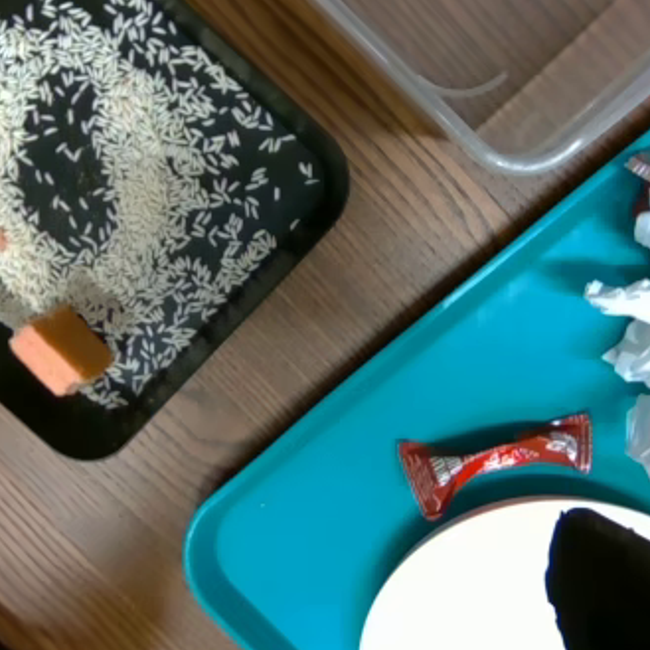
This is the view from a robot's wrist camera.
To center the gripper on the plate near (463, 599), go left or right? right
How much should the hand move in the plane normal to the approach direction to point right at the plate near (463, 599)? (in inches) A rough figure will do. 4 right, 8 down
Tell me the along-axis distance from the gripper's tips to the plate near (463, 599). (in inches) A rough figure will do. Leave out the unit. 6
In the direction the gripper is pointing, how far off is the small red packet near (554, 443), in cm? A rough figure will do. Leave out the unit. 17
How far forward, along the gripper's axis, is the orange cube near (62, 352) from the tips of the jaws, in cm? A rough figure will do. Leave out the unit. 18
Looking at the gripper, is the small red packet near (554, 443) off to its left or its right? right
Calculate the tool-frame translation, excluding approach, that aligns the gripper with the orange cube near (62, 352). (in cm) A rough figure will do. 8 left, 7 down
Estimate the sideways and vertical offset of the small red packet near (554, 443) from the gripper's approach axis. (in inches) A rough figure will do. 6 right, 5 down
